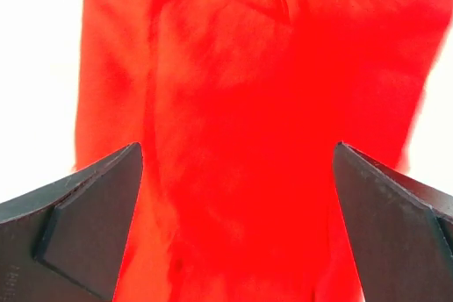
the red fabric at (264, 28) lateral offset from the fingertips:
0.02 m to the right
